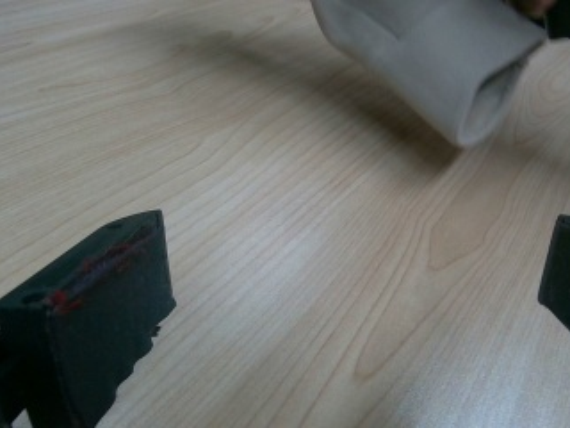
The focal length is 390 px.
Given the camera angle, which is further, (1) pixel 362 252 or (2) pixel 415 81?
(2) pixel 415 81

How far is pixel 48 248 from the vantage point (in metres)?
0.153

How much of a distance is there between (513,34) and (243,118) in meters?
0.143

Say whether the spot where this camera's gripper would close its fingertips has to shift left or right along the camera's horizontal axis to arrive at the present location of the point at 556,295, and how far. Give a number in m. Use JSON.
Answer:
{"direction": "right", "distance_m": 0.039}

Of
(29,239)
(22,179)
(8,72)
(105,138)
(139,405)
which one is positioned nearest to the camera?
(139,405)

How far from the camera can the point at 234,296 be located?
0.144m

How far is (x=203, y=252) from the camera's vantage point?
0.157 m

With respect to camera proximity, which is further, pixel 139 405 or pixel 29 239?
pixel 29 239

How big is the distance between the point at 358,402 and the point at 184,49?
0.251 m

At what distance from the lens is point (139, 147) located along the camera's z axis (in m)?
0.198

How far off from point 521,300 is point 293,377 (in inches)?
3.90

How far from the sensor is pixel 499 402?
12.3 cm

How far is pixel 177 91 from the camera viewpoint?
236 millimetres

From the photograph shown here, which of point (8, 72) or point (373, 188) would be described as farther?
point (8, 72)

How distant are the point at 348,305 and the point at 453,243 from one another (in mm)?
62

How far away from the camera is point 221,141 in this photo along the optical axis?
207 millimetres

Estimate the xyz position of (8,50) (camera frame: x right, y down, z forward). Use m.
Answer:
(-0.171, -0.101, 0.253)

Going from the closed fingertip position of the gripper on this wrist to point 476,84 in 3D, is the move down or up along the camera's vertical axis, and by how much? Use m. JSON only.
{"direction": "up", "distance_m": 0.065}

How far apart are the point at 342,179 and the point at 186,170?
0.077 m

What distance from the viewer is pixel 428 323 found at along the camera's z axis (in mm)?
141

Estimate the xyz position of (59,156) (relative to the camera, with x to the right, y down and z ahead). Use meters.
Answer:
(-0.105, -0.027, 0.190)

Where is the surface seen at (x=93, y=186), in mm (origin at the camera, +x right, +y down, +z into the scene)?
(-84, -12, 178)

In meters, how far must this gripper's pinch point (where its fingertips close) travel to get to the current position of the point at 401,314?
0.051

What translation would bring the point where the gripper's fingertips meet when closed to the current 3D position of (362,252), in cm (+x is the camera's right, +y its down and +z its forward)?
(1.3, 1.0, 5.1)

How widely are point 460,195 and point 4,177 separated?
21.3cm

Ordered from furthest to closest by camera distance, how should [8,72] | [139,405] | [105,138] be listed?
[8,72] > [105,138] > [139,405]

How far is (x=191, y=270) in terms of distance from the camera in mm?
151
